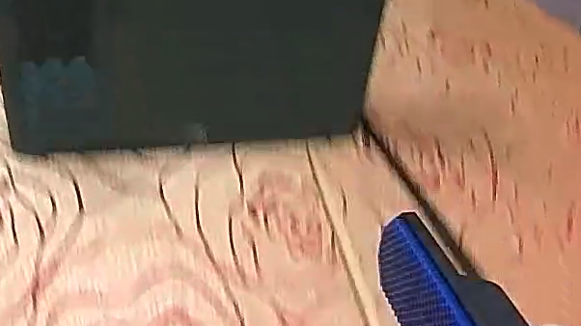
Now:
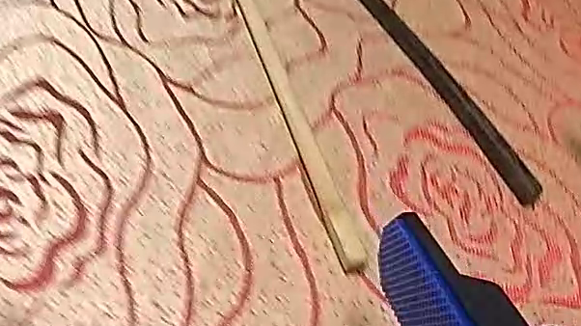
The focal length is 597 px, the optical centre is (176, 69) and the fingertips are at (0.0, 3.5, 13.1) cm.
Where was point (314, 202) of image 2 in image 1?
out of view
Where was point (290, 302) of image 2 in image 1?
out of view
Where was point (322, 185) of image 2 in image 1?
out of view
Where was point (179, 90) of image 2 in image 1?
[292, 322]
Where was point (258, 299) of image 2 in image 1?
out of view
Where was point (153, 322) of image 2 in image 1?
out of view
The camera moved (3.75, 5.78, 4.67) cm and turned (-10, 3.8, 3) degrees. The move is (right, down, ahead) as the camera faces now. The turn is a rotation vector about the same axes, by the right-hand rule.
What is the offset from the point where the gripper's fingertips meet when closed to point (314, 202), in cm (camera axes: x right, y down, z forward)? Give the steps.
In image 1: out of view, so can't triangulate
Depth by eye: about 17.0 cm
Right of the camera: about 4.1 cm
Down from the camera: about 3.9 cm
From the fingertips = (right, down, depth) - fingertips = (4.1, 3.9, 17.0) - (0.0, 3.5, 13.1) = (4.1, 0.4, 3.9) cm
Is that point where the fingertips would close? no
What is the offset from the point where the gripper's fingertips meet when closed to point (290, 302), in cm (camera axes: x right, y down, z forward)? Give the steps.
In image 1: out of view, so can't triangulate
Depth by eye: about 14.5 cm
Right of the camera: about 3.0 cm
Down from the camera: about 6.1 cm
From the fingertips = (right, down, depth) - fingertips = (3.0, 6.1, 14.5) - (0.0, 3.5, 13.1) = (3.0, 2.6, 1.4) cm
Is that point where the fingertips would close? no
